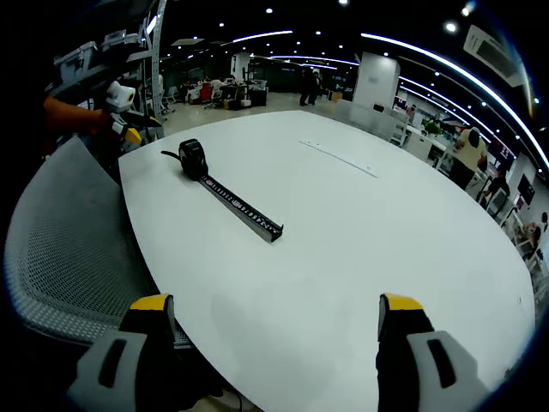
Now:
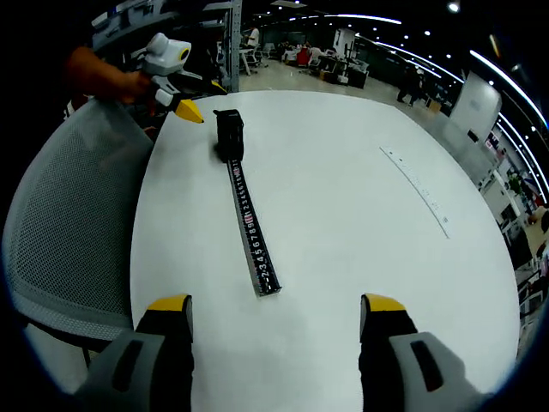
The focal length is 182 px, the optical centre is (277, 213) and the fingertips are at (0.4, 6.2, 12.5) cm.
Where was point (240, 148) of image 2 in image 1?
[205, 167]
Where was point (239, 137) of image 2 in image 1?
[203, 159]
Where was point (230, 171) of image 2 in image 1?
[204, 184]
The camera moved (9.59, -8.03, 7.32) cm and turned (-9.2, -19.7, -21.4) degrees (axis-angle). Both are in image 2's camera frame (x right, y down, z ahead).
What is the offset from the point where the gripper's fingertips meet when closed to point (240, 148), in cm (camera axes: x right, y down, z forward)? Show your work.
Match in image 1: (205, 167)
Lens distortion: small
Without the rotation = (205, 167) rotated by (9.2, 19.7, 21.4) degrees = (294, 126)
Shift in x = 294 - 240 = 54 px
Pixels from centre = 294 - 277 = 17 px
Depth = (focal length * move right - pixels from centre * move ahead) / shift = (182 * 9.59 - 17 * 7.32) / 54 = (1745.38 - 124.44) / 54 = 1620.94 / 54 = 30.0 cm
Right of the camera ≈ -6.5 cm
Down from the camera ≈ -11.4 cm
From the fingertips = (right, down, depth) - fingertips = (-6.5, -11.4, 30.0) - (0.4, 6.2, 12.5) = (-6.9, -17.6, 17.5) cm
If I closed now, would that point be between the fingertips? no
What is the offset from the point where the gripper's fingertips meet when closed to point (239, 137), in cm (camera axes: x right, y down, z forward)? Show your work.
Match in image 1: (203, 159)
Lens distortion: small
Without the rotation = (203, 159) rotated by (9.2, 19.7, 21.4) degrees = (295, 117)
Shift in x = 295 - 239 = 56 px
Pixels from centre = 295 - 277 = 18 px
Depth = (focal length * move right - pixels from centre * move ahead) / shift = (182 * 9.59 - 18 * 7.32) / 56 = (1745.38 - 131.76) / 56 = 1613.62 / 56 = 28.8 cm
Right of the camera ≈ -6.5 cm
Down from the camera ≈ -12.9 cm
From the fingertips = (right, down, depth) - fingertips = (-6.5, -12.9, 28.8) - (0.4, 6.2, 12.5) = (-6.9, -19.1, 16.3) cm
If I closed now, would that point be between the fingertips? no
